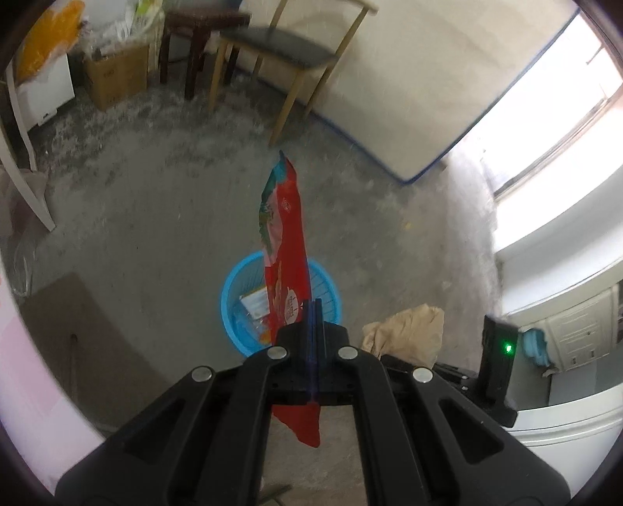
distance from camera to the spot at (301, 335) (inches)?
about 3.6 in
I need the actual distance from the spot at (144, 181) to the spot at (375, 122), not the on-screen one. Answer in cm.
about 105.0 cm
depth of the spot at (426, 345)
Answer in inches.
about 9.3 in
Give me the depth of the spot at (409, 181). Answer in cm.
about 119.1 cm
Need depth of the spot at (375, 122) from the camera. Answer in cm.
about 104.8 cm
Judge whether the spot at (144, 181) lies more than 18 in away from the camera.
yes
